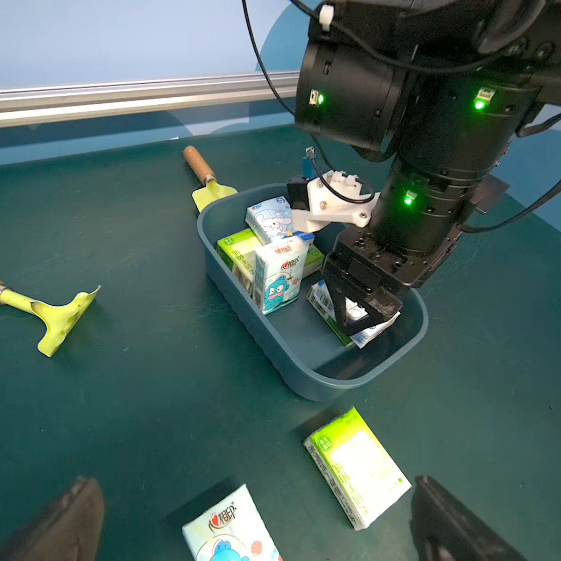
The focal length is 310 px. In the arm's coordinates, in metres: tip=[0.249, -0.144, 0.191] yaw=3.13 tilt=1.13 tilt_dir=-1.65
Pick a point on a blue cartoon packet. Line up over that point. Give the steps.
Blue cartoon packet: pixel (279, 260)
Spot straight below the gripper: (225, 523)
Offset right in the image ≈ 0.037 m
Offset up in the image ≈ 0.193 m
Image right, in the arm's axes = (cos(yaw), sin(yaw)) = (cos(3.13), sin(3.13)) = (-1.000, 0.012)
Image up, in the arm's axes = (-sin(yaw), cos(yaw)) = (-0.012, -1.000)
Move = offset right · image right + offset up · image up = 0.037 · (-1.000, 0.012) + 0.193 · (-0.012, -1.000) = (-0.039, -0.193) m
Goal = tip + move = (0.249, -0.144) + (-0.039, -0.193) = (0.210, -0.337) m
Distance to move = √((-0.039)² + (-0.193)²) = 0.197 m
Lined up before the move (within 0.02 m)? 0.197 ≥ 0.02, so no
